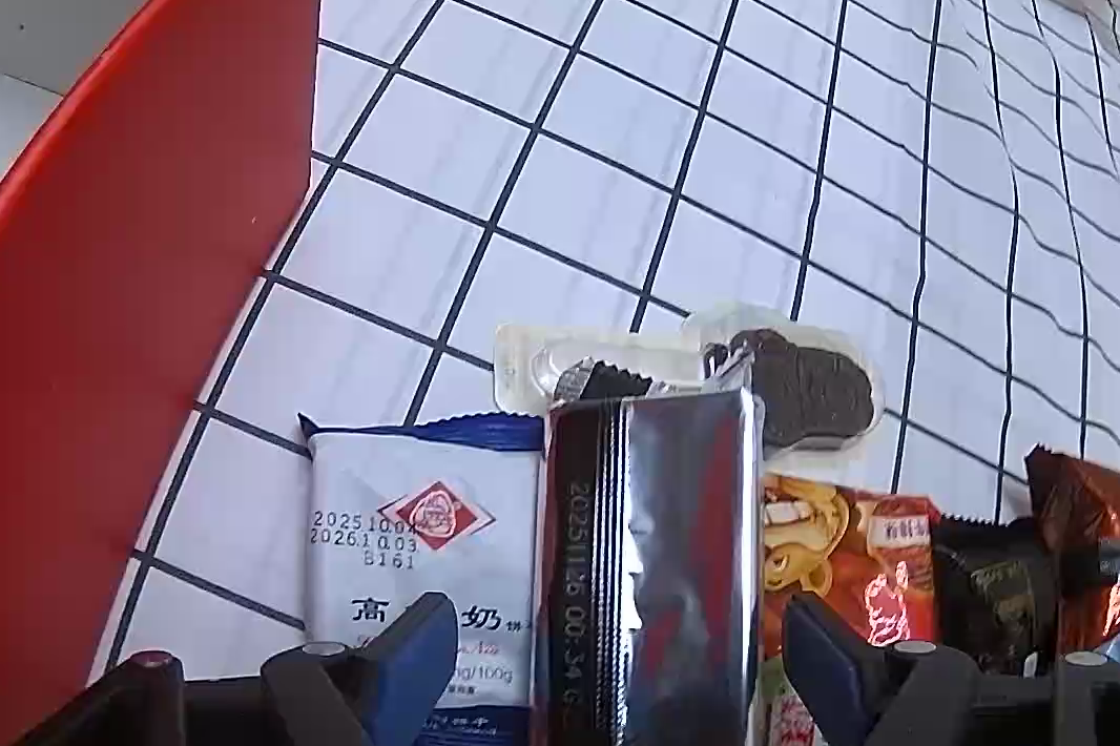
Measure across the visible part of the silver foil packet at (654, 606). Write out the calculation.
Real size ≈ 4.5 cm
Opposite edges: (537, 602), (757, 610)
Size in the image = √((757 − 537)² + (610 − 602)²) = 220 px
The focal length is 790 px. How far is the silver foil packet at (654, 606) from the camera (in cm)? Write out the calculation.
Distance = focal length × real size / size in the image = 790 × 4.5 / 220 = 16.2 cm
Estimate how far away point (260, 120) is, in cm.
13.0
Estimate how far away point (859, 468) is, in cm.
23.0
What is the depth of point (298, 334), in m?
0.18
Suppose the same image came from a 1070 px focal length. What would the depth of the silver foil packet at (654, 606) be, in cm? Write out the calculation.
Distance = focal length × real size / size in the image = 1070 × 4.5 / 220 = 21.9 cm
